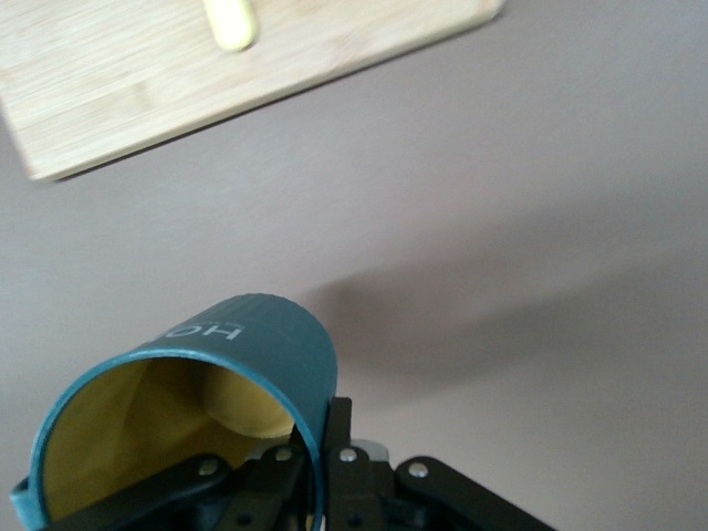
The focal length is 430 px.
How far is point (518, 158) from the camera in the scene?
0.281 m

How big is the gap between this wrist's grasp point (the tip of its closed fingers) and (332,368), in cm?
2.0

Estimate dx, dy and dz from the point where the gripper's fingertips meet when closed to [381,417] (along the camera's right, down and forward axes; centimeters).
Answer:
(2.9, 5.2, 15.4)

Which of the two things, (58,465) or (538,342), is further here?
(538,342)

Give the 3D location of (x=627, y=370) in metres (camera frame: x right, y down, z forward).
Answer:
(0.190, 0.072, 0.297)

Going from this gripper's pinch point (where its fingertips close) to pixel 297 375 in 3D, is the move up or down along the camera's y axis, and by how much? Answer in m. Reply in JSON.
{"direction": "up", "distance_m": 0.027}

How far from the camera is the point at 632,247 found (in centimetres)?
28.4

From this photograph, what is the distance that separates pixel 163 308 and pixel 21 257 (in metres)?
0.116

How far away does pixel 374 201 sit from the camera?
29.3 centimetres

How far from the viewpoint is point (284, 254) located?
30.4cm

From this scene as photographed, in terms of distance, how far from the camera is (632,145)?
27.4cm

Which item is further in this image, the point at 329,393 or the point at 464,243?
the point at 464,243

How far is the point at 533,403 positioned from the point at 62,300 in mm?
360

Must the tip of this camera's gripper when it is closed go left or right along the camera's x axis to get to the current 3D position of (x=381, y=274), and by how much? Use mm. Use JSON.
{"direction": "right", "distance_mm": 28}

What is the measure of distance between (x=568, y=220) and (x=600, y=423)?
0.148 meters

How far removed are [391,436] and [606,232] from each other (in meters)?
0.209

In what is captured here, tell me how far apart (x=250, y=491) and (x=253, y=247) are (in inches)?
8.80

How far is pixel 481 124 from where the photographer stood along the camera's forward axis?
27.9cm

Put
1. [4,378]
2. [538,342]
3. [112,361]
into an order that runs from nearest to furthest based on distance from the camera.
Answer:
[112,361] → [538,342] → [4,378]

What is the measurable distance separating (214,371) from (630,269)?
26.9 cm

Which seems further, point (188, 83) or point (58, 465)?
point (188, 83)

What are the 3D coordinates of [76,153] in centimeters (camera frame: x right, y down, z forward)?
(-19.1, -7.8, 28.9)

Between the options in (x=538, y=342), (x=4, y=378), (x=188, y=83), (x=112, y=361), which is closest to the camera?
(x=112, y=361)

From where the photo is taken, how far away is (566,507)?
317mm

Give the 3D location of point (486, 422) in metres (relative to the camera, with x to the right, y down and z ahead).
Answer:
(0.094, 0.113, 0.311)

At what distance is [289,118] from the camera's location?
0.289m

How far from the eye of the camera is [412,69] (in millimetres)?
278
